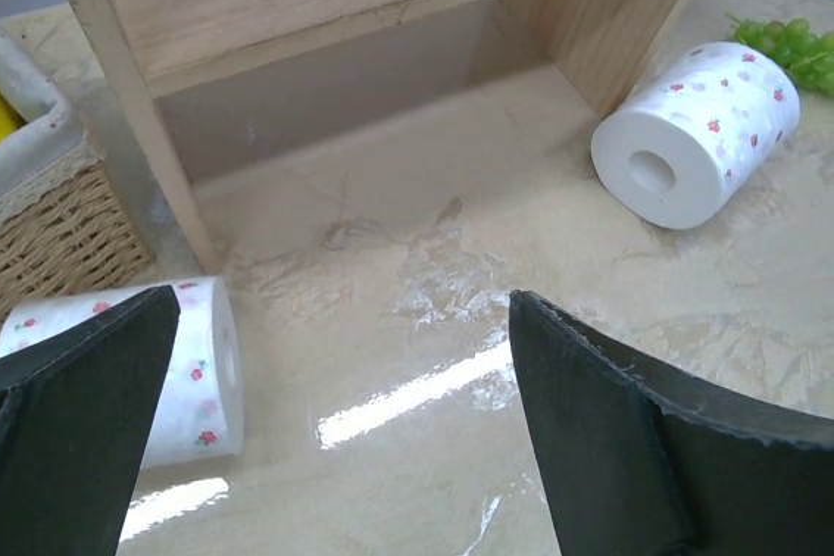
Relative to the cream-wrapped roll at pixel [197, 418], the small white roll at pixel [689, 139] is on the right in the image.
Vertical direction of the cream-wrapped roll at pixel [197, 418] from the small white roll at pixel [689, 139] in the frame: down
